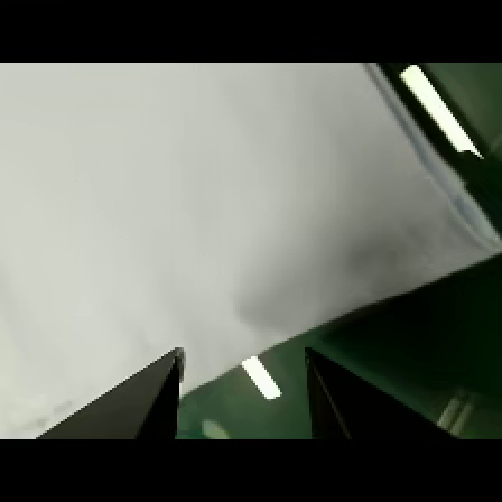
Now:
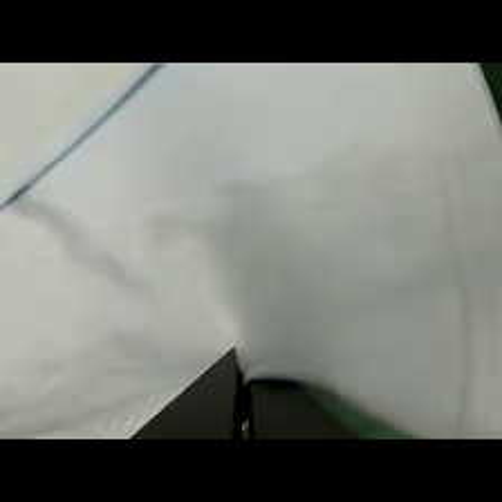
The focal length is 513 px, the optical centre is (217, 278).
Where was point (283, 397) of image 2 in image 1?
on the gripper
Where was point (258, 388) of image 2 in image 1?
on the gripper
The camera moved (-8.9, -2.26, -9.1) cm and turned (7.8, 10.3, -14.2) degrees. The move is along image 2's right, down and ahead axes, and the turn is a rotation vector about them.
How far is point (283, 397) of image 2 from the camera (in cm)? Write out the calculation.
Same point in image 1: it moves with the camera, so can't triangulate
Depth by eye ≈ 14.9 cm
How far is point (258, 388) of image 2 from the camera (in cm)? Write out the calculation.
Same point in image 1: it moves with the camera, so can't triangulate
Depth by eye ≈ 16.0 cm
